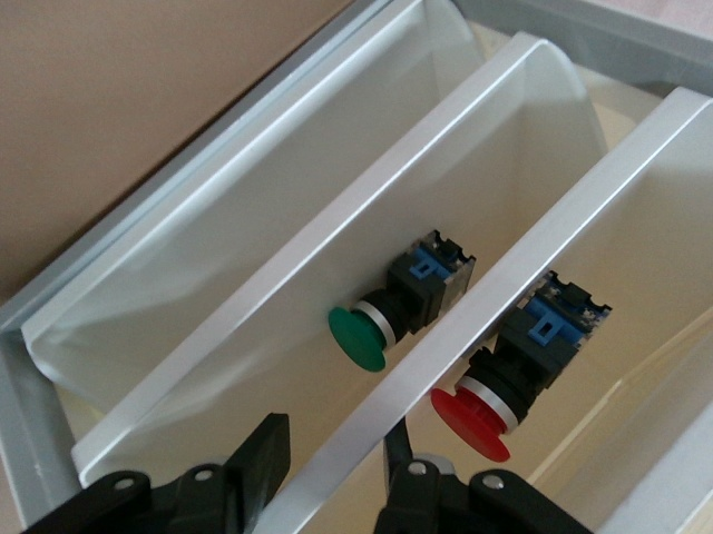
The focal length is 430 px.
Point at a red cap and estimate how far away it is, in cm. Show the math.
Location: (464, 412)
Opposite edges: (443, 390), (510, 457)
Span in the image = √((510 - 443)² + (457 - 390)²) = 95 px
True span ≈ 3.9 cm
Distance from the camera = focal length · true span / span in the image = 430 · 3.9 / 95 = 17.7 cm
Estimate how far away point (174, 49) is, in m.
0.175
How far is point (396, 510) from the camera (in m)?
0.092
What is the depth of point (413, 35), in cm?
21.6
